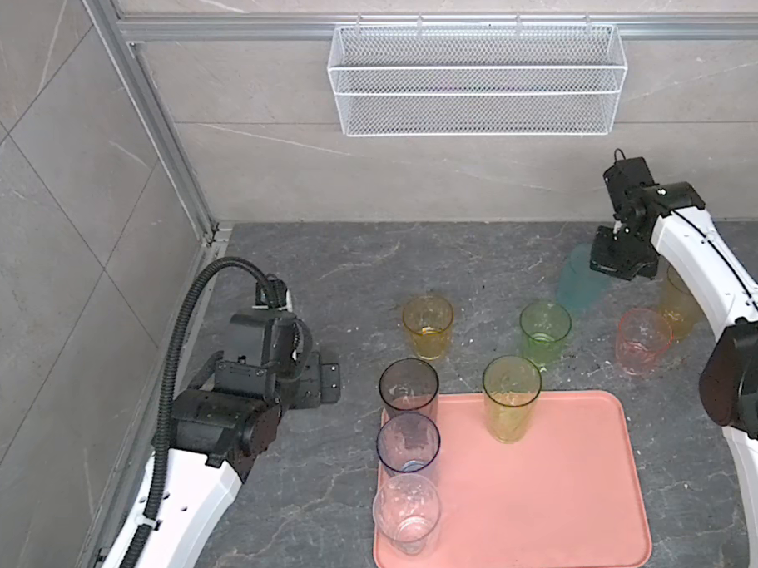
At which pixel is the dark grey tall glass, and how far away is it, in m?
(403, 381), 0.843 m
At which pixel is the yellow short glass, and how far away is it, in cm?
(430, 336), 97.2 cm
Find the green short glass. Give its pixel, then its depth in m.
(542, 333), 1.047 m
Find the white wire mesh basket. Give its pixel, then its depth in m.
(502, 88), 0.965 m
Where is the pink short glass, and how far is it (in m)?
(639, 342), 1.041 m
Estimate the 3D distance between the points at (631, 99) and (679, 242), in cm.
43.5
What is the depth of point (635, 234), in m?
0.812
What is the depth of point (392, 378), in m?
0.854
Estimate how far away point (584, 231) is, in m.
1.231
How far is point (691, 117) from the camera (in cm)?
108.9
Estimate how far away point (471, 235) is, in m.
1.223
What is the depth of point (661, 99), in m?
1.058
